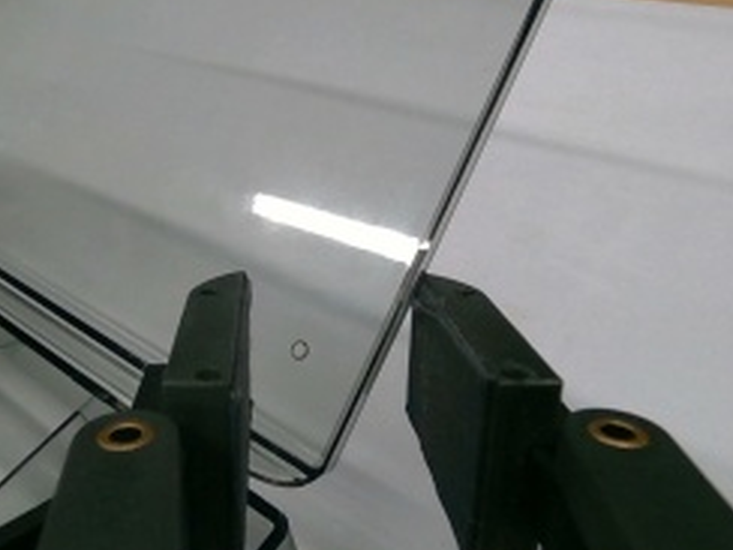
Question: Need depth of pixel column 578, row 440 from the camera.
Answer: The depth is 69 millimeters.

Question: Which is the far one, pixel column 422, row 518 or pixel column 656, row 220?
Answer: Pixel column 656, row 220 sits farther back.

Question: More than 95 millimeters between the camera and pixel column 605, row 223? (yes/no)
Answer: Yes.

